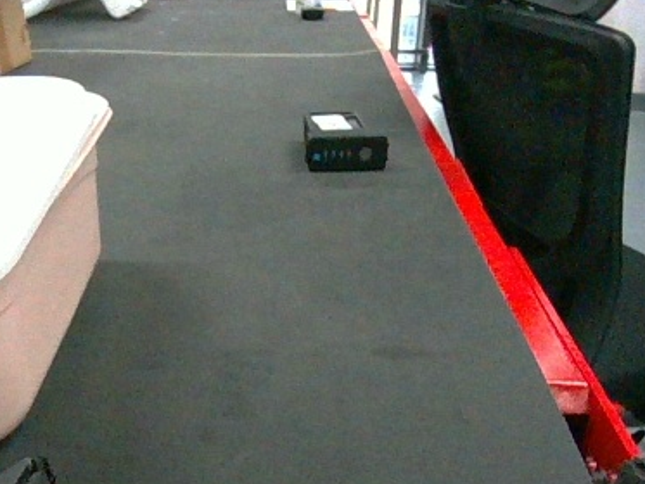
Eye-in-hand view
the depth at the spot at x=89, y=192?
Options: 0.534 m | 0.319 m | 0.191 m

0.534 m

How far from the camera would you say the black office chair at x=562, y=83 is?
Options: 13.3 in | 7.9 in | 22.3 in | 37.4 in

37.4 in

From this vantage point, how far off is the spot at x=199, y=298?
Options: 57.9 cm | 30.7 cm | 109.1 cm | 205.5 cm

57.9 cm

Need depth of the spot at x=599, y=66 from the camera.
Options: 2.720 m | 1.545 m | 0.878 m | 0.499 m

0.878 m

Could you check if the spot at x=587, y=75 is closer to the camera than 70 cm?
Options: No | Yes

No

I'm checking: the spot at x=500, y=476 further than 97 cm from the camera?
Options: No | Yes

No

